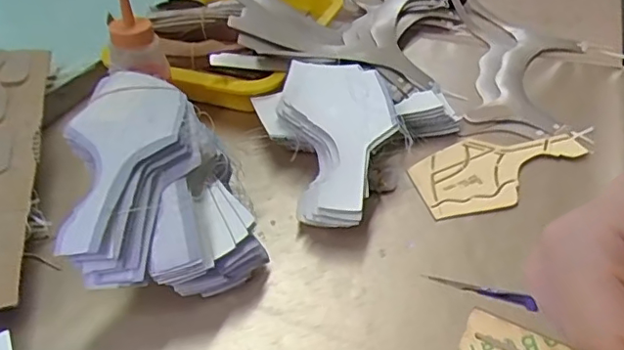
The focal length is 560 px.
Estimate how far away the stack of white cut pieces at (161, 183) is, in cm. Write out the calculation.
Endpoints: (129, 71), (129, 286)
Physical size ≈ 15.6 cm
Size in pixels = 286 − 71 = 215 px
Distance = focal length × physical size ÷ size in pixels = 560 × 15.6 ÷ 215 = 40.6 cm
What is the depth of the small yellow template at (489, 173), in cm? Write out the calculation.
Endpoints: (412, 183), (589, 151)
Physical size ≈ 15.8 cm
Size in pixels = √((589 − 412)² + (183 − 151)²) = 180 px
Distance = focal length × physical size ÷ size in pixels = 560 × 15.8 ÷ 180 = 49.2 cm
